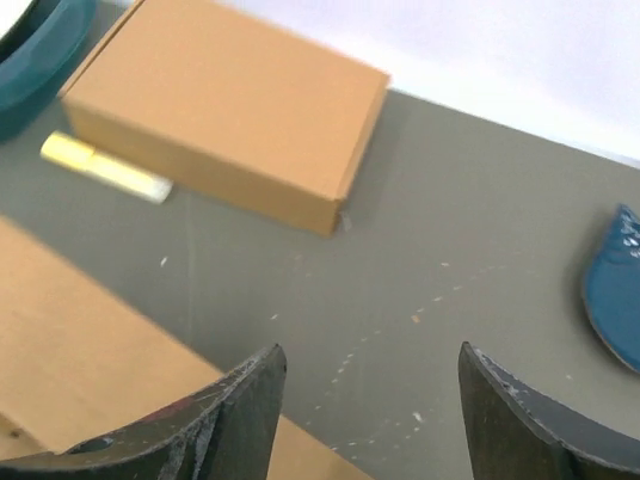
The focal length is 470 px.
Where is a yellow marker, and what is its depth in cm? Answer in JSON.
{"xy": [62, 149], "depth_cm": 43.0}
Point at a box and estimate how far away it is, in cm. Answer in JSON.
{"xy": [195, 90], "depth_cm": 43.7}
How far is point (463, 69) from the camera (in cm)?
58.2
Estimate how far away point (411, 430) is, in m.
0.423
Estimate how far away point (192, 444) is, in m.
0.076
